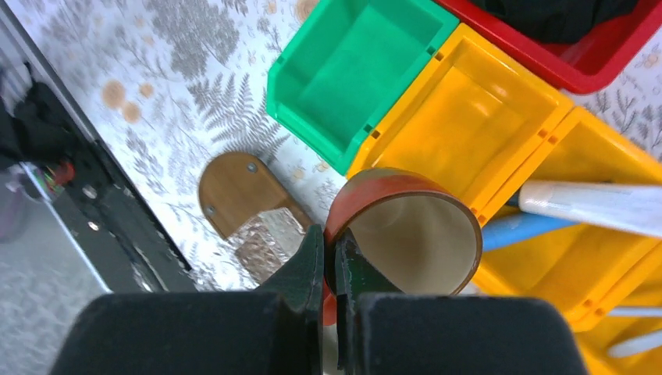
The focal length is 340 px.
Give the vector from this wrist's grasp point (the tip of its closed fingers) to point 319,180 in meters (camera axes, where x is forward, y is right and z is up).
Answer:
(0.261, -0.017, 0.032)

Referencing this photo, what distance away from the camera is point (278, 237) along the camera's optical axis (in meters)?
0.316

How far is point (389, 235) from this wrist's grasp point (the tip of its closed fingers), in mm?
36

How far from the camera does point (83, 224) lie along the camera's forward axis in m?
0.487

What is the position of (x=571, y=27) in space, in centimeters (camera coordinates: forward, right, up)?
(30.8, 21.9, 15.1)

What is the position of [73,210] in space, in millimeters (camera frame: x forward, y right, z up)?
(490, -382, -28)

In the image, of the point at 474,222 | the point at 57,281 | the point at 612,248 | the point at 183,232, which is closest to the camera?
the point at 474,222

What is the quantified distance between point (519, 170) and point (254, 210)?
28.0cm

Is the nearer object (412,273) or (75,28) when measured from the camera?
(412,273)

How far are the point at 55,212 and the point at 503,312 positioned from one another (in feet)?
2.087

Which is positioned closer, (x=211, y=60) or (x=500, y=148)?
(x=500, y=148)

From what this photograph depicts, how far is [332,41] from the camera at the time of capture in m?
0.380

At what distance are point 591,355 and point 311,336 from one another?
38.2cm

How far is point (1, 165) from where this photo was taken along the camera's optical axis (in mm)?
396

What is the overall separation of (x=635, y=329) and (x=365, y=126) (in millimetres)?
334

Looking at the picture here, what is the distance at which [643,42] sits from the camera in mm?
268

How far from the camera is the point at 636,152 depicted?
0.888 feet

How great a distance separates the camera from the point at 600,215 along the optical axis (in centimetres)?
28.4

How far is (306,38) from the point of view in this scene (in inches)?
13.10

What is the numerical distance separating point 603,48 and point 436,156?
0.570 feet

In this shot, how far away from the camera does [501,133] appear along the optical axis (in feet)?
1.182

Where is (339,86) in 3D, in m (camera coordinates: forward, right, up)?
(0.398, 0.006, 0.124)

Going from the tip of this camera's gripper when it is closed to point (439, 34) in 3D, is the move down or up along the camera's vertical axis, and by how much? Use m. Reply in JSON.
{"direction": "up", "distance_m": 0.158}

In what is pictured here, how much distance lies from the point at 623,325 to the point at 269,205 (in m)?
0.391

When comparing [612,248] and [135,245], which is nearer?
[612,248]

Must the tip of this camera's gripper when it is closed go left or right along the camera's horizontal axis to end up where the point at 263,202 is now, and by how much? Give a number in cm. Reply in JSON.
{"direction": "left", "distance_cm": 8.2}

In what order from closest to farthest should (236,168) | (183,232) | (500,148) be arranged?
(500,148) → (236,168) → (183,232)
